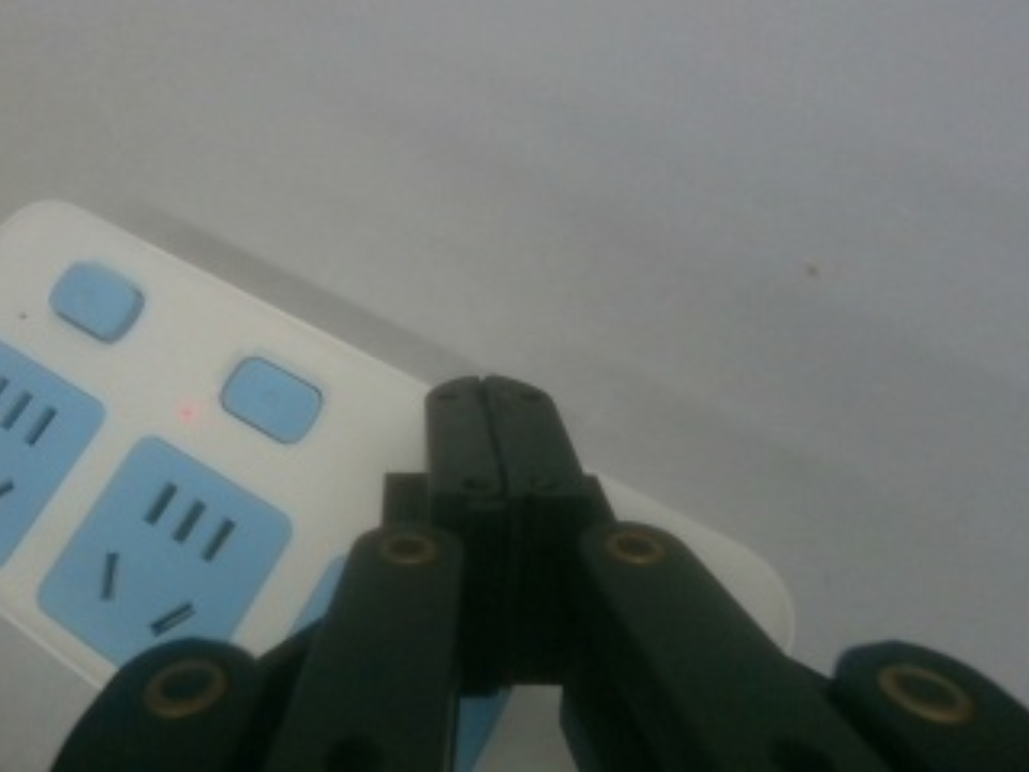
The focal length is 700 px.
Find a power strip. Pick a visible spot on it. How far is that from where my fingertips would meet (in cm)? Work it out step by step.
Where the fingertips would meet: pixel (475, 426), depth ≈ 11.2 cm
Power strip: pixel (110, 484), depth ≈ 12.3 cm
Ahead = object depth - fingertip depth = 12.3 - 11.2 = 1.1 cm
Right of the fingertips ≈ -6.3 cm
Down from the fingertips ≈ 1.1 cm
Distance = √(ahead² + right² + down²) = √(1.1² + (-6.3)² + 1.1²) = 6.5 cm
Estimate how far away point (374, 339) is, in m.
0.16
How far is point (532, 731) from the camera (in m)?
0.13
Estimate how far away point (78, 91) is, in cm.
19.0
